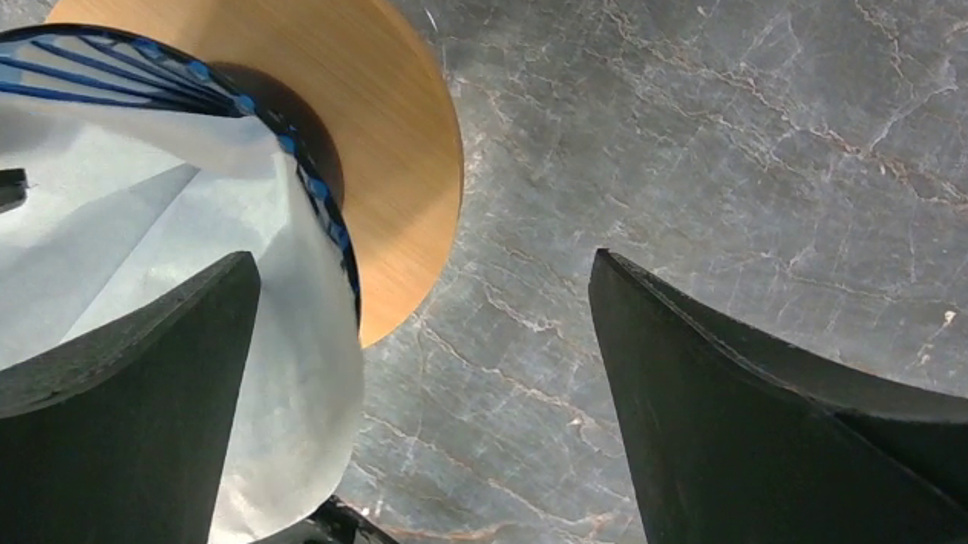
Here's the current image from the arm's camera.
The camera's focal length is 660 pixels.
Looking through the camera, the blue ribbed dripper at column 167, row 74 is about 0.111 m away.
Taken left-right from the claw, the blue ribbed dripper at column 167, row 74 is located 0.042 m left.
